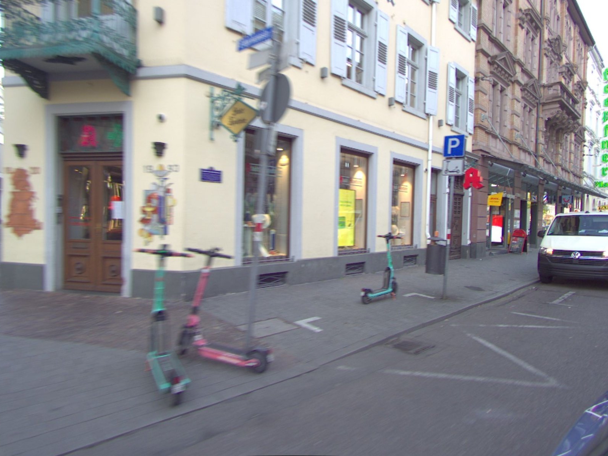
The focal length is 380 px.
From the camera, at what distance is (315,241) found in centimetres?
851

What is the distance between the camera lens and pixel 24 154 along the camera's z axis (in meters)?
6.69

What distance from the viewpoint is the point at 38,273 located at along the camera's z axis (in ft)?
22.0

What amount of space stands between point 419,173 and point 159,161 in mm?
8358

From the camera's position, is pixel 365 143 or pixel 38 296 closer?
pixel 38 296

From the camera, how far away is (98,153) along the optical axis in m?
6.62

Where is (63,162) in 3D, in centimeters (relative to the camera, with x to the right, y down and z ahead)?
(-440, -115, 679)

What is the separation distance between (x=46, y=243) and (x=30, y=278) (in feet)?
2.31

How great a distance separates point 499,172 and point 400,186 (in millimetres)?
6612

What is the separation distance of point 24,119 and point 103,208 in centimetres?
211

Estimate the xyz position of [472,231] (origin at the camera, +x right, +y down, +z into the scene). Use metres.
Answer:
(6.73, 0.13, 15.24)

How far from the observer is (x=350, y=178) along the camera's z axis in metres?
9.73

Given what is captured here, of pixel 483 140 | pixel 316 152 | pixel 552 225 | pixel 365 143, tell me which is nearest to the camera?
pixel 316 152

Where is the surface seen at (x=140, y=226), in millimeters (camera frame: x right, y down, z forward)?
(-2792, -23, 6368)

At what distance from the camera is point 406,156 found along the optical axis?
11.2 m

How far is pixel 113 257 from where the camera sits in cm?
668

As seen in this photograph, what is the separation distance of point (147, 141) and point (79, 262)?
2550 mm

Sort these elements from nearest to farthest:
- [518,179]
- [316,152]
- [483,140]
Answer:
[316,152]
[483,140]
[518,179]

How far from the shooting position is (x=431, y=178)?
39.9 ft

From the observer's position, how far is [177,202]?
622cm

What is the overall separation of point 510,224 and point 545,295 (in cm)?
1015

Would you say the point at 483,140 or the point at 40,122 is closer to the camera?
the point at 40,122

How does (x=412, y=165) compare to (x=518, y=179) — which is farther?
(x=518, y=179)
